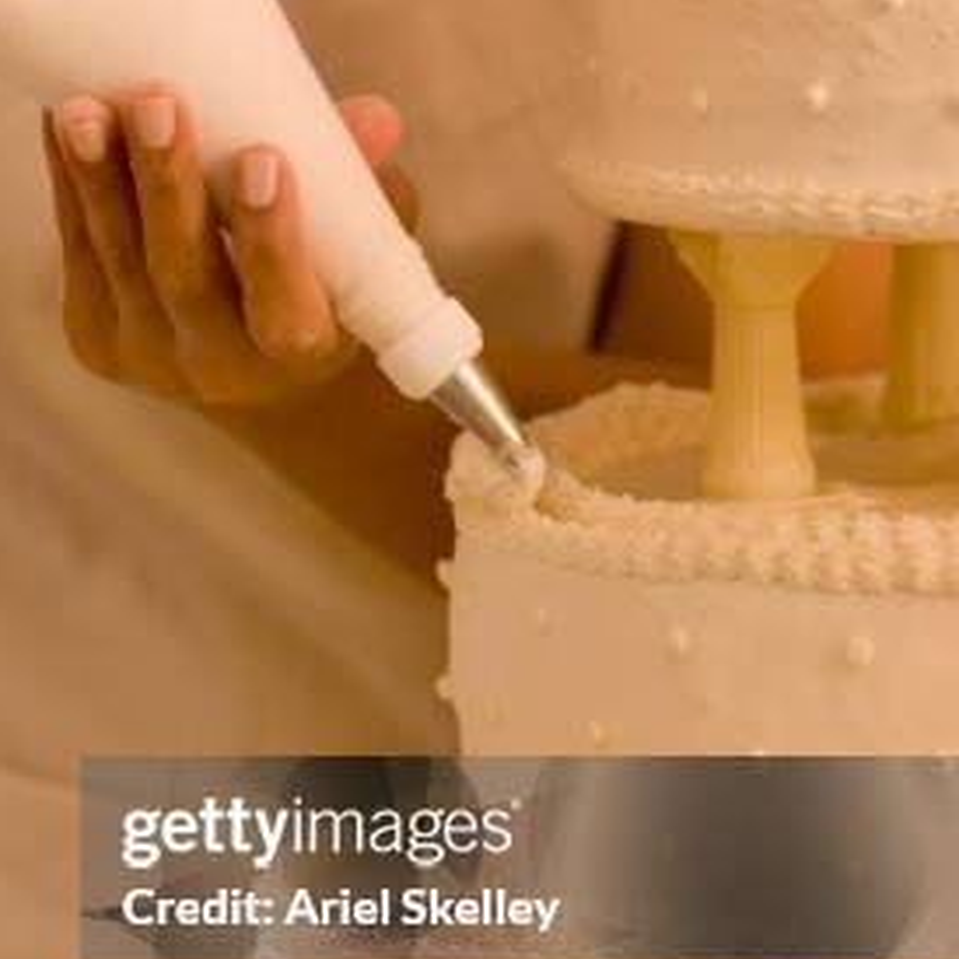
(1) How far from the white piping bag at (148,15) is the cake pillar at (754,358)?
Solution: roughly 0.2 meters
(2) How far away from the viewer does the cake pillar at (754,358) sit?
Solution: Its depth is about 1.9 meters.
